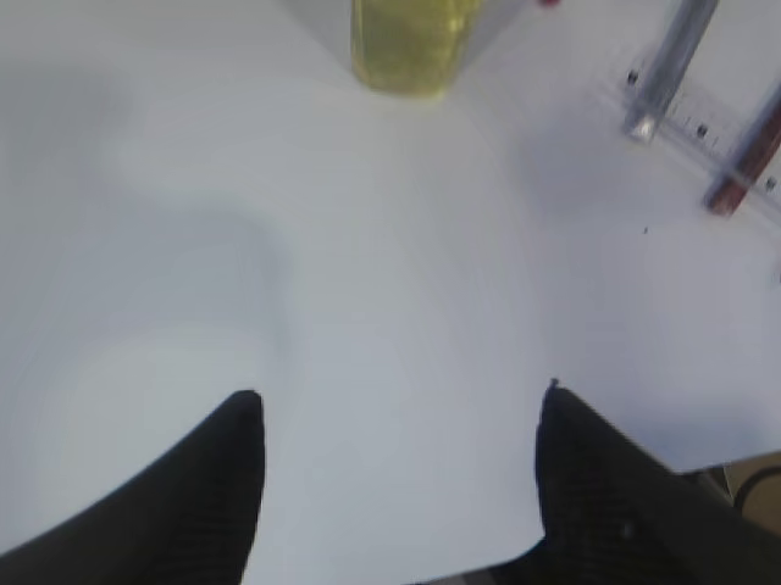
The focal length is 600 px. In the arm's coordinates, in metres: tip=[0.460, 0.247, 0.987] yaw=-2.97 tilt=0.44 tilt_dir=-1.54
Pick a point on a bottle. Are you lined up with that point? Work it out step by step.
Bottle: at (408, 42)
Spot straight below the gripper: (370, 351)
Offset right in the picture ≈ 0.014 m
Offset up in the picture ≈ 0.153 m
Picture right, in the arm's axes = (cos(yaw), sin(yaw)) = (cos(-2.97), sin(-2.97)) = (-0.985, -0.171)
Picture up, in the arm's axes = (-sin(yaw), cos(yaw)) = (0.171, -0.985)
Move = offset right * picture right + offset up * picture up = 0.014 * (-0.985, -0.171) + 0.153 * (0.171, -0.985) = (0.012, -0.153) m
Goal = tip + move = (0.460, 0.247) + (0.012, -0.153) = (0.472, 0.094) m
Distance to move = sqrt(0.012^2 + (-0.153)^2) = 0.153 m
Lined up (within 0.02 m)? 0.153 >= 0.02, so no
